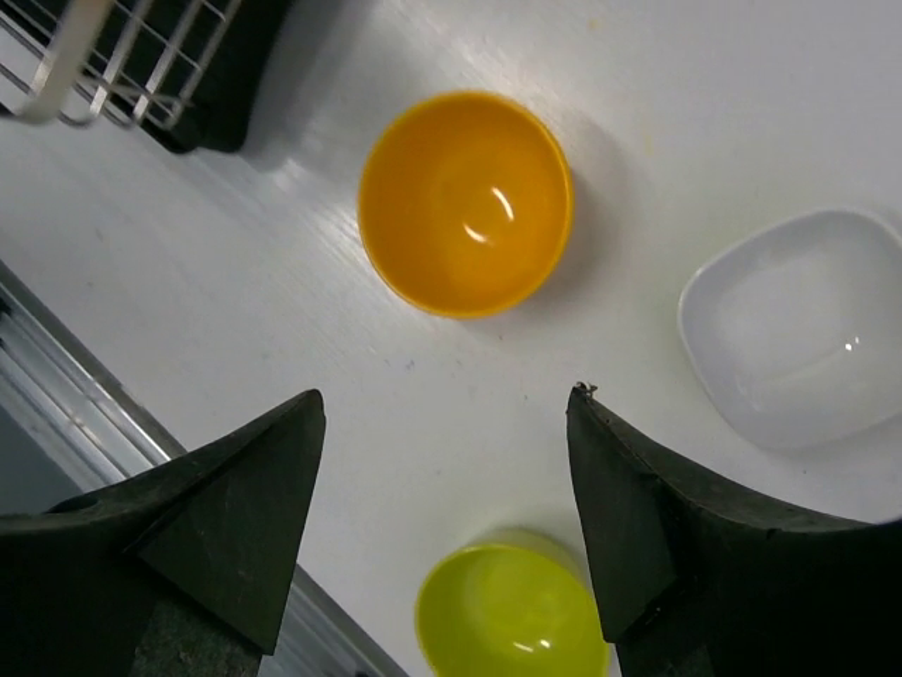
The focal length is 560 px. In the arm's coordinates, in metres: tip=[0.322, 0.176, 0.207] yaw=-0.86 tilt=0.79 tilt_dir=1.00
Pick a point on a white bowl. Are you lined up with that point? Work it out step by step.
White bowl: at (791, 320)
Spot straight below the gripper: (548, 328)
Offset right in the picture ≈ 0.129 m
Offset up in the picture ≈ 0.008 m
Picture right, in the arm's axes = (cos(yaw), sin(yaw)) = (cos(-0.86), sin(-0.86)) = (0.652, -0.758)
Picture up, in the arm's axes = (-sin(yaw), cos(yaw)) = (0.758, 0.652)
Move = offset right × picture right + offset up × picture up = 0.129 × (0.652, -0.758) + 0.008 × (0.758, 0.652) = (0.090, -0.093) m
New position = tip + move = (0.322, 0.176) + (0.090, -0.093) = (0.412, 0.083) m
Distance to move = √(0.090² + (-0.093)²) = 0.129 m
Lined up (within 0.02 m)? 0.129 ≥ 0.02, so no
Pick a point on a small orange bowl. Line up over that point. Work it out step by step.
Small orange bowl: at (465, 205)
Spot straight below the gripper: (548, 328)
Offset right in the picture ≈ -0.044 m
Offset up in the picture ≈ 0.071 m
Picture right, in the arm's axes = (cos(yaw), sin(yaw)) = (cos(-0.86), sin(-0.86)) = (0.652, -0.758)
Picture up, in the arm's axes = (-sin(yaw), cos(yaw)) = (0.758, 0.652)
Move = offset right × picture right + offset up × picture up = -0.044 × (0.652, -0.758) + 0.071 × (0.758, 0.652) = (0.025, 0.080) m
New position = tip + move = (0.322, 0.176) + (0.025, 0.080) = (0.347, 0.256) m
Distance to move = √(0.025² + 0.080²) = 0.084 m
Lined up before moving (within 0.02 m)? 0.084 ≥ 0.02, so no
